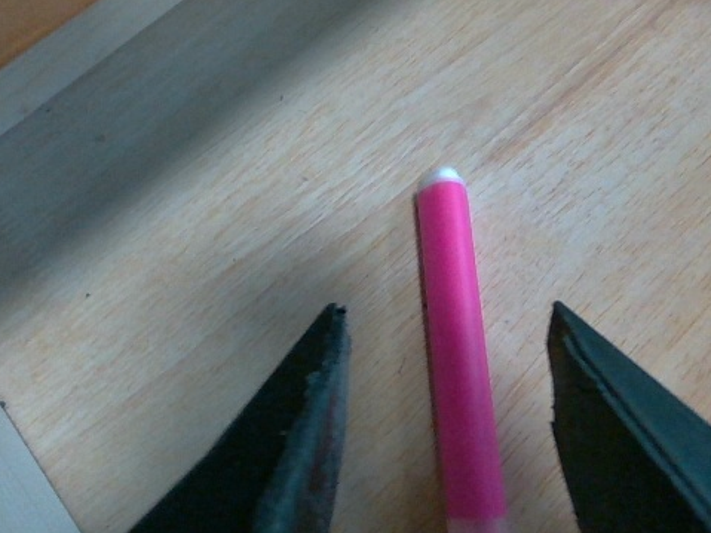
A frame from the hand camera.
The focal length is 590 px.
What's the z-distance of the pink marker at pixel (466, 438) from the camera?
A: 0.329 metres B: 0.069 metres C: 0.150 metres D: 0.031 metres
Answer:
C
How far do I need to slide sideways to line up with the pink marker?
Answer:
0.013 metres to the right.
How big a vertical shift, in the gripper frame, aims the gripper at the pink marker?
A: 0.055 metres down B: 0.055 metres up
Answer:
A
